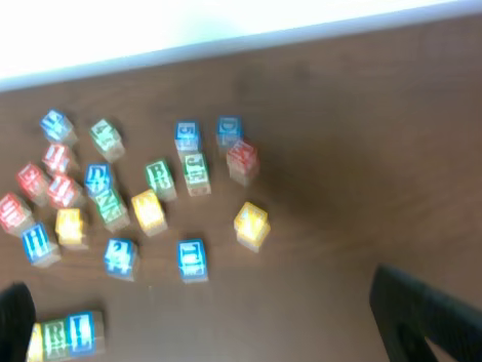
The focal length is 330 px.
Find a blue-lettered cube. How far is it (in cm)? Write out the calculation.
Position in the image: (41, 249)
Edges: (29, 228), (49, 265)
Apparent span = √((49 − 29)² + (265 − 228)²) = 42 px
Actual span ≈ 5.5 cm
Distance = focal length × actual span / apparent span = 330 × 5.5 / 42 = 43.2 cm
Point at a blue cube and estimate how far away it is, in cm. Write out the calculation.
Position in the image: (97, 179)
Edges: (96, 164), (100, 194)
Apparent span = √((100 − 96)² + (194 − 164)²) = 30 px
Actual span ≈ 4.0 cm
Distance = focal length × actual span / apparent span = 330 × 4.0 / 30 = 44.0 cm
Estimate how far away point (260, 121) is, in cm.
47.3
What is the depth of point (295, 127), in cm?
46.3
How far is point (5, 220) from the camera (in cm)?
42.9
